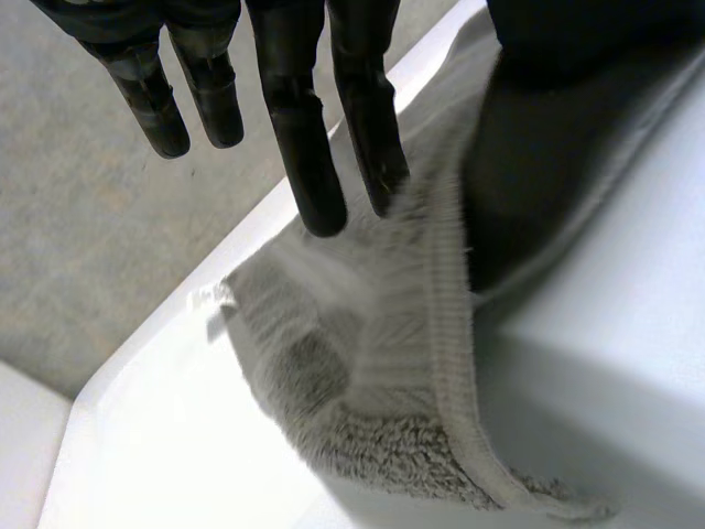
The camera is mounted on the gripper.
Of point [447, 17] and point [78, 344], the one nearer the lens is point [78, 344].
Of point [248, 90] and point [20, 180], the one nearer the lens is point [20, 180].
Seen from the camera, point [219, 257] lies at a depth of 62.3 centimetres.
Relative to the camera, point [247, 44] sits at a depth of 64.2 centimetres.
